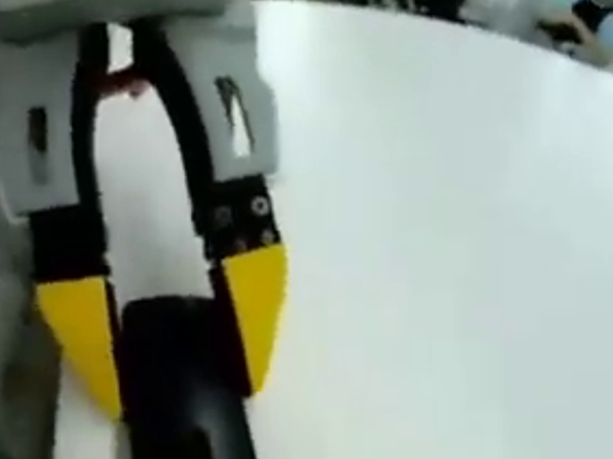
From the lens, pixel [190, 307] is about 6.2in away.
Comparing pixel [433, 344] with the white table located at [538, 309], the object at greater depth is the white table located at [538, 309].
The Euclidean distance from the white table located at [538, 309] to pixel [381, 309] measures 3.4in.
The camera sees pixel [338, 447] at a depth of 5.4in.
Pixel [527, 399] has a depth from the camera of 6.5in.
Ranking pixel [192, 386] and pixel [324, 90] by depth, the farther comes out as pixel [324, 90].
